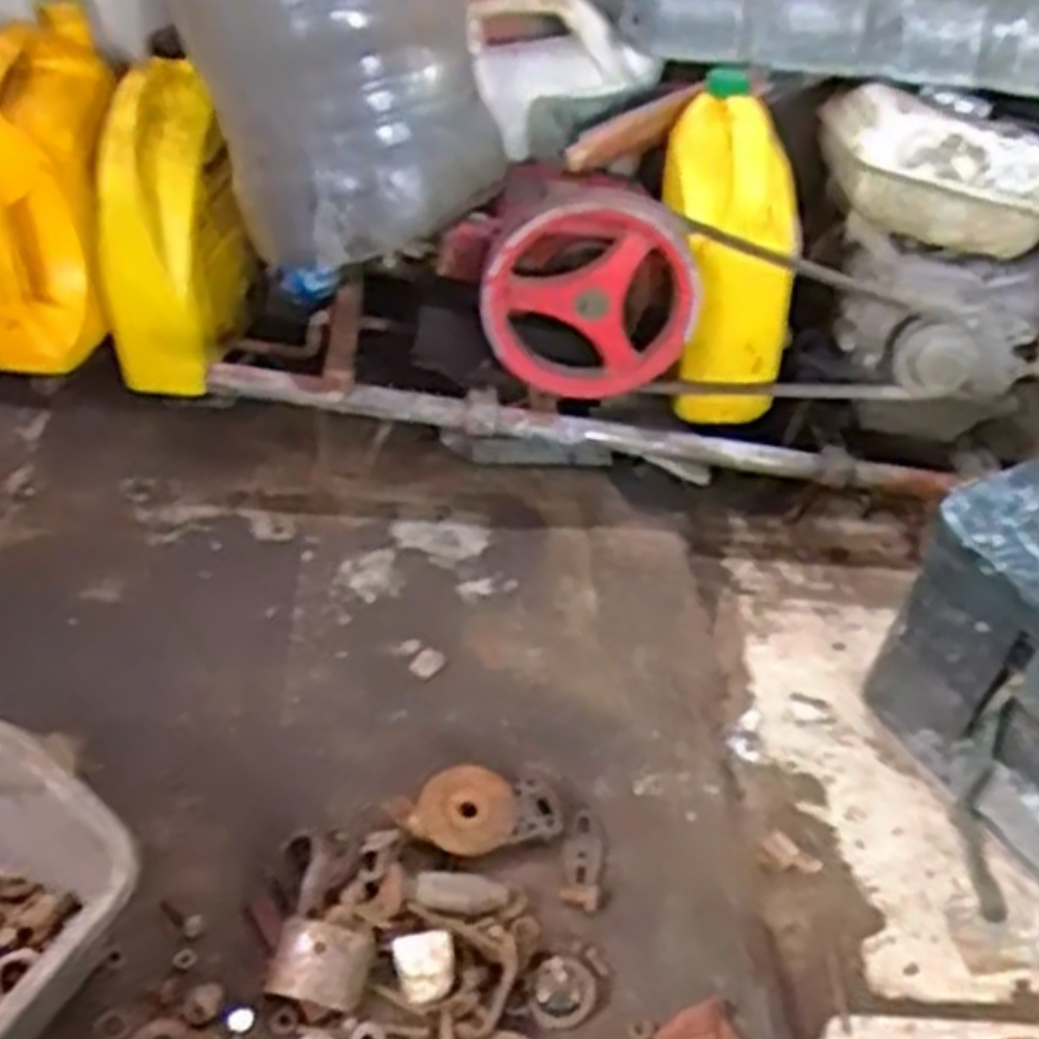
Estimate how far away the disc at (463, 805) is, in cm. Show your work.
Opposite edges: (408, 818), (517, 818)
Real size ~ 8.0 cm
Size in pixels = 517 - 408 = 109 px
Focal length ~ 1240 px
Distance = focal length * real size / size in pixels = 1240 * 8.0 / 109 = 91.0 cm
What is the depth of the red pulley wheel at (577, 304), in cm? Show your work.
Opposite edges: (479, 291), (701, 291)
Real size ~ 19.3 cm
Size in pixels = 701 - 479 = 222 px
Distance = focal length * real size / size in pixels = 1240 * 19.3 / 222 = 107.8 cm
